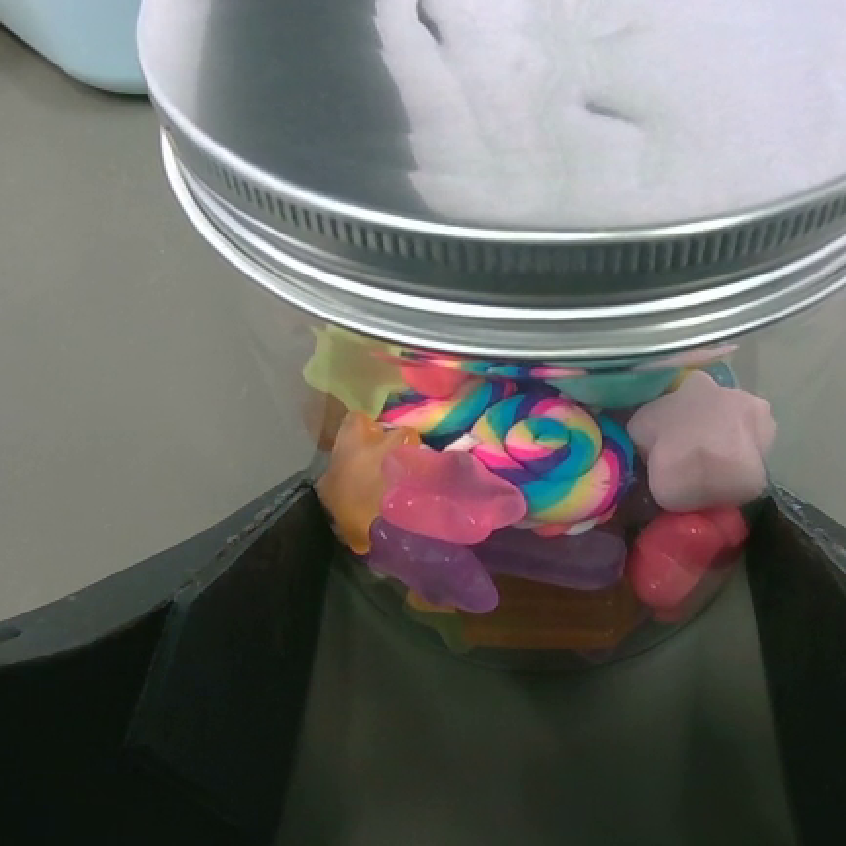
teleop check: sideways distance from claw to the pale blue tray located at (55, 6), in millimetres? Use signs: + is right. -129
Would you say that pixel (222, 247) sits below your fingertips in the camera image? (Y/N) N.
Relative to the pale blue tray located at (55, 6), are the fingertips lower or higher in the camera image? Lower.
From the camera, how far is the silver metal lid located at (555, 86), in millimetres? 76
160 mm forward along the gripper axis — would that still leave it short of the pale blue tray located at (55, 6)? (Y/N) N.
